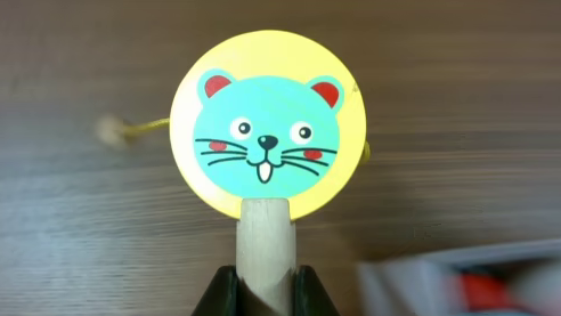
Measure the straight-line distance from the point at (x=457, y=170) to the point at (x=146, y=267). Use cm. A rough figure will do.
20 centimetres
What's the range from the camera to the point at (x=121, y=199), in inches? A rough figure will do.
9 inches
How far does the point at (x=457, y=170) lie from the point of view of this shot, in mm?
236 millimetres
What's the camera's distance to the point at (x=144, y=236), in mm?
212 millimetres
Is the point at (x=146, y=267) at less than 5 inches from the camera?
nope
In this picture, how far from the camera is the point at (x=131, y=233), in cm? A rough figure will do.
21 centimetres
